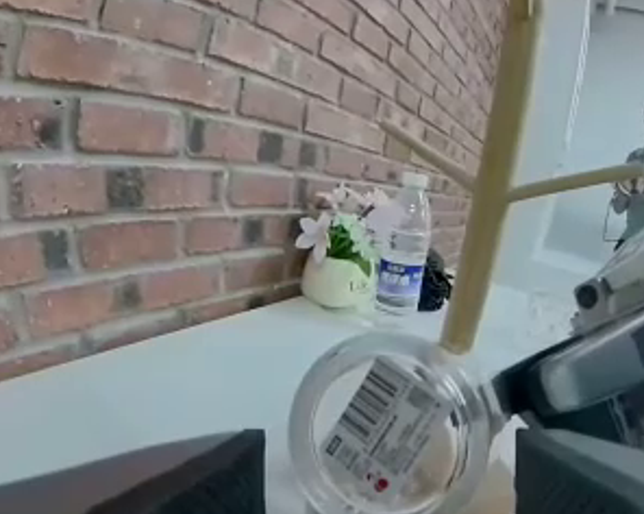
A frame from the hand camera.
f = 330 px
- nearest to cam (the spot at pixel <244, 504>|the spot at pixel <170, 316>): The spot at pixel <244, 504>.
- farther from viewpoint the spot at pixel <231, 14> vs the spot at pixel <331, 312>: The spot at pixel <331, 312>.
- extra depth of the spot at pixel <238, 107> over the spot at pixel <159, 101>: 74 mm.
- the spot at pixel <323, 205> camera range: 546 mm.
